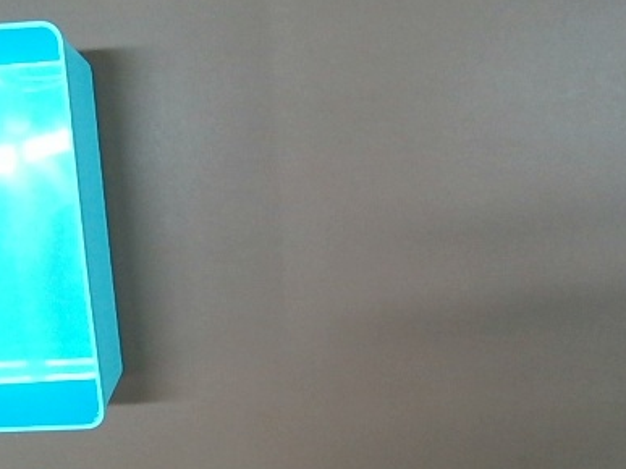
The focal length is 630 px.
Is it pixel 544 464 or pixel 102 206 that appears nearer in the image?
pixel 102 206

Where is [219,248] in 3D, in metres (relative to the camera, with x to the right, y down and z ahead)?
(-0.089, 0.013, 0.589)

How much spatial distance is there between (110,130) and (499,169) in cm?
35.9

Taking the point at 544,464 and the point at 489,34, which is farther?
the point at 544,464

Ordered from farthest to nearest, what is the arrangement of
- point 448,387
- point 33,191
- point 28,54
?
point 448,387 > point 33,191 > point 28,54

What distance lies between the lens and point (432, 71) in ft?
1.909

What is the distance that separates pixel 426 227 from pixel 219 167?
201 mm

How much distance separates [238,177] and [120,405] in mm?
252

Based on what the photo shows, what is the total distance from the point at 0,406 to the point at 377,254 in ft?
1.219

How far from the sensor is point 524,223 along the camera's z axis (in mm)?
600

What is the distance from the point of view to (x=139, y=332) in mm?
593

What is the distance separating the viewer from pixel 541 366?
614 mm

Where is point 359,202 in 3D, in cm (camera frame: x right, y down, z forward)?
(4.3, -2.9, 59.1)

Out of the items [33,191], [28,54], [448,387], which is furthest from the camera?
[448,387]

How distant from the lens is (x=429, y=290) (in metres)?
0.602

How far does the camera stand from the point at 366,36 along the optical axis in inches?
22.67

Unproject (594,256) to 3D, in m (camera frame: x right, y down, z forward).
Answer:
(0.266, 0.021, 0.606)

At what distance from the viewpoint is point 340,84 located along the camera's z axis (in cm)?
57.9

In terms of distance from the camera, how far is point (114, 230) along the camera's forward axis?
582 millimetres

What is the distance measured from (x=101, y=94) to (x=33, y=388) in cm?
28.4

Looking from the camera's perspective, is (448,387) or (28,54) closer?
(28,54)

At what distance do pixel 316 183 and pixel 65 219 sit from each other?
237mm

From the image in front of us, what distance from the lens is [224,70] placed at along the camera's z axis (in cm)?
57.3
